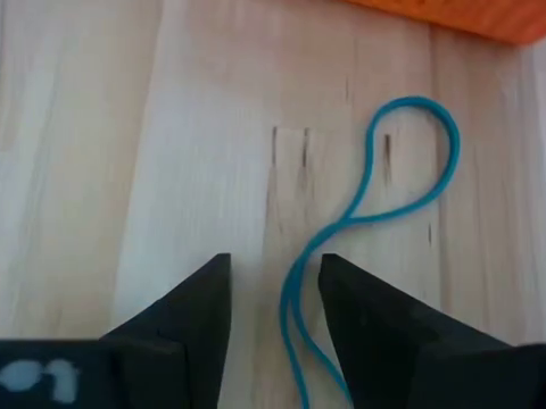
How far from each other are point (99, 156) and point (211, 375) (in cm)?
7.2

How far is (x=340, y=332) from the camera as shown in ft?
0.30

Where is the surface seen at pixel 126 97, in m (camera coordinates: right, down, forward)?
(-0.046, -0.033, 0.112)

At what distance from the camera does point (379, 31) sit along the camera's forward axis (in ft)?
0.40

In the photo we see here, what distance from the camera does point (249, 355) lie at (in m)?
0.10

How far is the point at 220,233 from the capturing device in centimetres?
10.5

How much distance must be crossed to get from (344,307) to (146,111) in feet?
0.26

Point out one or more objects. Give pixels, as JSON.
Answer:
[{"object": "teal band", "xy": [381, 205]}]

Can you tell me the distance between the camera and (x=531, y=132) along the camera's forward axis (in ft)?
0.38

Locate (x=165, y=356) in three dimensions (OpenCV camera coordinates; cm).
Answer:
(-1.3, 1.9, 4.4)

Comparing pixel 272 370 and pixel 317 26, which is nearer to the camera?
pixel 272 370

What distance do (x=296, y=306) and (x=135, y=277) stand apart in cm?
4.5

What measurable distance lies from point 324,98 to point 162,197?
5.8cm

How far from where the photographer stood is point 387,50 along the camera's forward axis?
0.393ft

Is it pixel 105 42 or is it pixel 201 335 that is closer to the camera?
pixel 201 335

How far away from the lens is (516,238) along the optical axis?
0.11 metres

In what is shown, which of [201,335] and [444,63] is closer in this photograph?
[201,335]

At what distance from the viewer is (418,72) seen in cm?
11.9
